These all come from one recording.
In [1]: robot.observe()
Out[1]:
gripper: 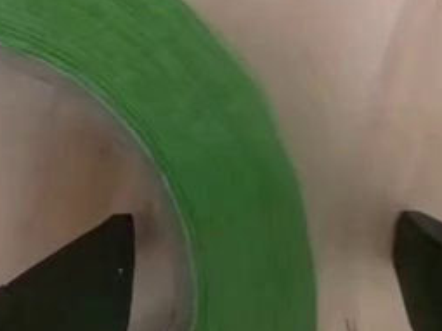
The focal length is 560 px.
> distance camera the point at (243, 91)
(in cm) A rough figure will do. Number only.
8
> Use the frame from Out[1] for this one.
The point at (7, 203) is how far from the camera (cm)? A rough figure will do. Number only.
11
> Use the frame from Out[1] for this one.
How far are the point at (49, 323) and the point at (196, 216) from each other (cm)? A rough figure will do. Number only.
3
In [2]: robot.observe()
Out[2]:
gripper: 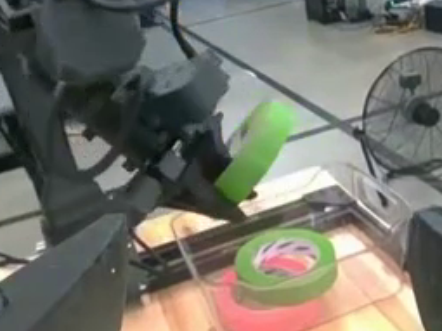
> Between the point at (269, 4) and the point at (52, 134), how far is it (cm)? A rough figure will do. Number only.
607
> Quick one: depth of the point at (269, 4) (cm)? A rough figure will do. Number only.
639
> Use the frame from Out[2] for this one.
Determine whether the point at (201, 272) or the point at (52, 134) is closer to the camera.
point at (52, 134)
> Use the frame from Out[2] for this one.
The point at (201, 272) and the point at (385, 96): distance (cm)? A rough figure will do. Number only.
184
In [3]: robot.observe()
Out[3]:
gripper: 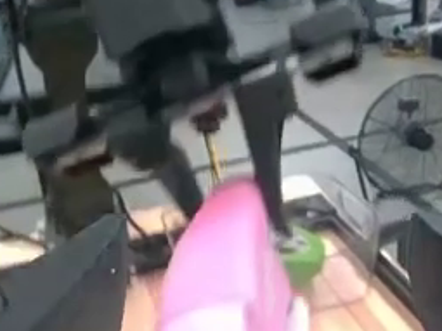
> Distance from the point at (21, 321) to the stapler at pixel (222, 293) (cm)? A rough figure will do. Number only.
11
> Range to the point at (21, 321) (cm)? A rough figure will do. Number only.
6
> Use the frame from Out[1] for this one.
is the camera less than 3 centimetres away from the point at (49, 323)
No
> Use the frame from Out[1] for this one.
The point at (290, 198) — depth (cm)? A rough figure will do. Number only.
9
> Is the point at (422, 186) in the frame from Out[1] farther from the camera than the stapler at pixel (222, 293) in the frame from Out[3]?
No
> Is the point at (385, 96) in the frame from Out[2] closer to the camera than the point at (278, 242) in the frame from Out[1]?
No
